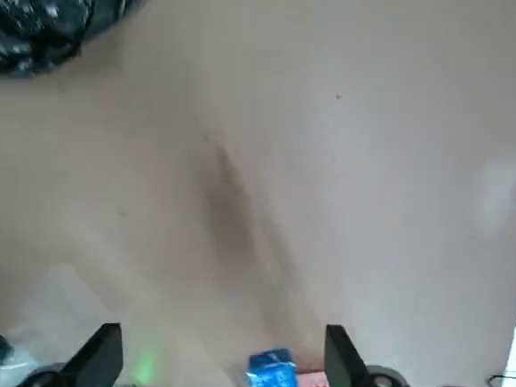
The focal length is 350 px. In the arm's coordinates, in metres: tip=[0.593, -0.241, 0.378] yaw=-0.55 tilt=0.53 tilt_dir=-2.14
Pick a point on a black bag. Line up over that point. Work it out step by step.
Black bag: pixel (12, 37)
Spot straight below the gripper: (243, 82)
Offset right in the picture ≈ -0.269 m
Offset up in the picture ≈ 0.064 m
Picture right, in the arm's axes = (cos(yaw), sin(yaw)) = (cos(-0.55), sin(-0.55)) = (0.853, -0.523)
Picture up, in the arm's axes = (-sin(yaw), cos(yaw)) = (0.523, 0.853)
Move = offset right × picture right + offset up × picture up = -0.269 × (0.853, -0.523) + 0.064 × (0.523, 0.853) = (-0.196, 0.195) m
Goal = tip + move = (0.593, -0.241) + (-0.196, 0.195) = (0.397, -0.046) m
Distance to move = √((-0.196)² + 0.195²) = 0.276 m
Lined up before moving (within 0.02 m)? 0.276 ≥ 0.02, so no
